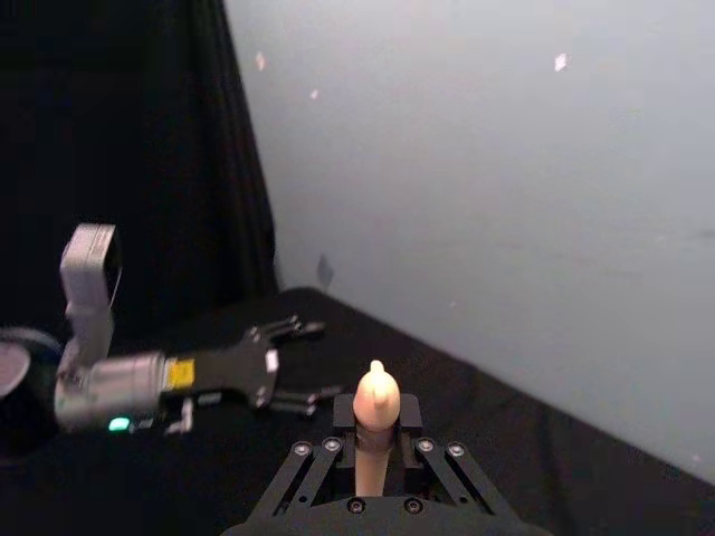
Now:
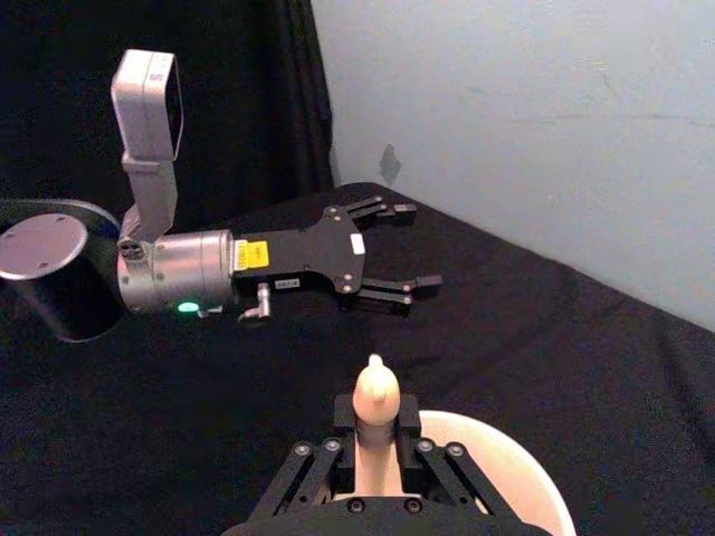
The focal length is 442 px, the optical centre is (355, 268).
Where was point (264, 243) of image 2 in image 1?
[191, 363]
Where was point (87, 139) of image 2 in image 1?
[38, 253]
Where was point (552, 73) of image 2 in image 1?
[442, 207]
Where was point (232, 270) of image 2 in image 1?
[160, 389]
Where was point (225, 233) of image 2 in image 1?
[155, 356]
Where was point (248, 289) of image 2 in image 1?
[175, 405]
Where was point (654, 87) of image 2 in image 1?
[512, 224]
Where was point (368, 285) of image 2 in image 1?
[278, 397]
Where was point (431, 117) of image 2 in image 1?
[356, 235]
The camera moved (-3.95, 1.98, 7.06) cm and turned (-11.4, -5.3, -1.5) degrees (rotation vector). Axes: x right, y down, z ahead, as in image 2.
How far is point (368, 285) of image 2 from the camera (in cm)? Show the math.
Same point in image 1: (278, 397)
Lens distortion: small
With the camera's turn undone = (278, 397) rotated by (11.4, 5.3, 1.5) degrees = (320, 303)
Disparity in x = 320 − 368 = -48 px
Pixels from centre = 320 − 355 = -35 px
Depth = (focal length × move right − pixels from centre × move ahead) ÷ disparity = (442 × (-3.95) − (-35) × 7.06) ÷ (-48) = (-1745.9 − (-247.1)) ÷ (-48) = -1498.8 ÷ (-48) = 31.2 cm
